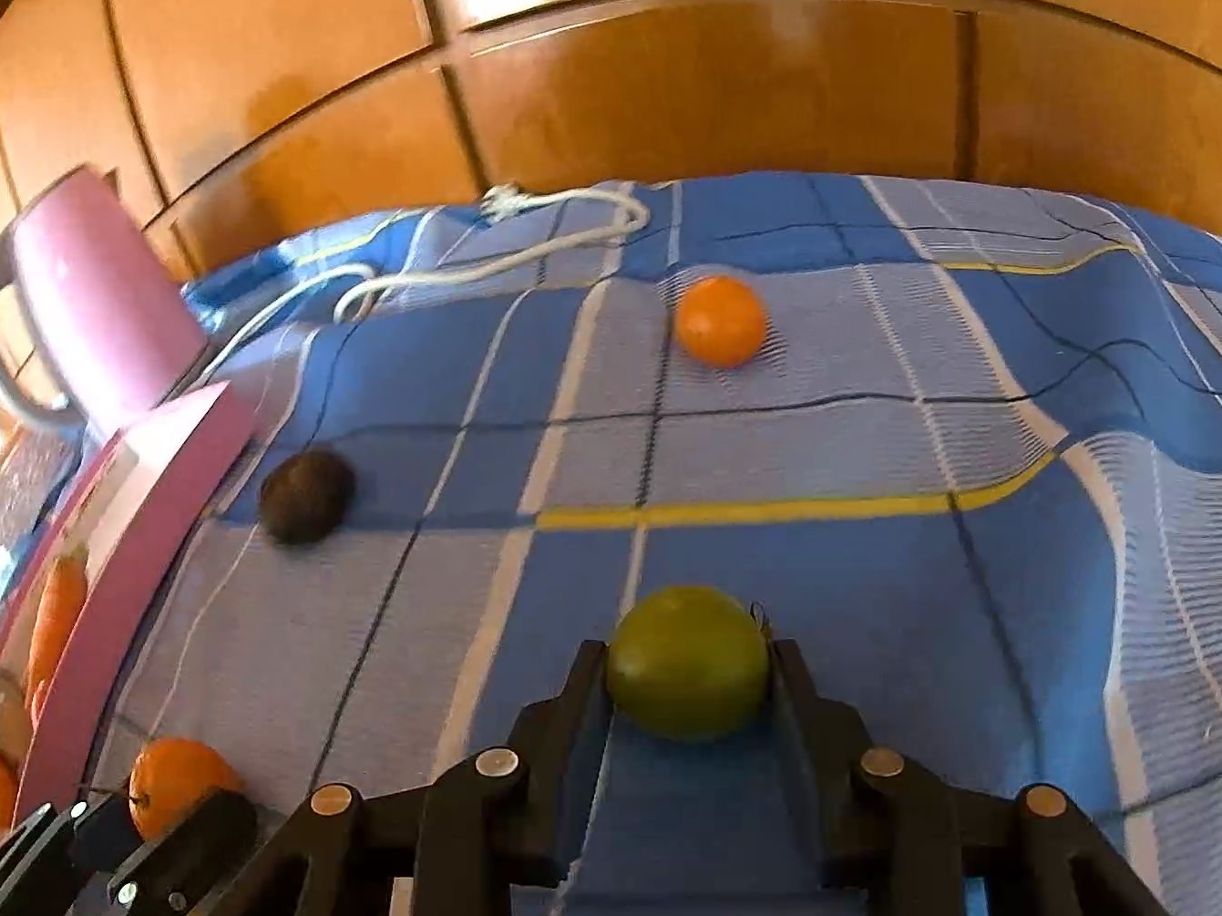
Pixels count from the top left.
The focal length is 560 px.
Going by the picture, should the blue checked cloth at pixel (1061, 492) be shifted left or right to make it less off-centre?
left

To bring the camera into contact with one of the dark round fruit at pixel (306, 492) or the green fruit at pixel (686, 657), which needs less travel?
the green fruit

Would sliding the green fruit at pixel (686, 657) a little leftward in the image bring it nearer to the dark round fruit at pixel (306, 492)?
yes

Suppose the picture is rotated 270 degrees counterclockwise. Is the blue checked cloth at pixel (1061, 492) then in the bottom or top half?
bottom

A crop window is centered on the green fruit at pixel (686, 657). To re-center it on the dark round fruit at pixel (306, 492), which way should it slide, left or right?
left

